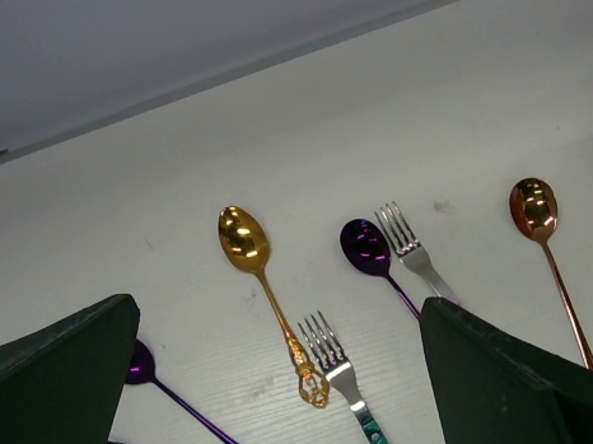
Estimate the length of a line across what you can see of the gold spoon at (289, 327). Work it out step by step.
Physical span ≈ 19.7 cm
Edges: (226, 207), (327, 398)
Span in the image = √((327 - 226)² + (398 - 207)²) = 216 px
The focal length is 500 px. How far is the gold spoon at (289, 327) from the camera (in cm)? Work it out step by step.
Distance from the camera = focal length × physical span / span in the image = 500 × 19.7 / 216 = 45.6 cm
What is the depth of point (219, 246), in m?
0.49
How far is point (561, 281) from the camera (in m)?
0.41
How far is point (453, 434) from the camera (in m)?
0.12
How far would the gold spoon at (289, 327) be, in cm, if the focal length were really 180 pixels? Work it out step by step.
Distance from the camera = focal length × physical span / span in the image = 180 × 19.7 / 216 = 16.4 cm
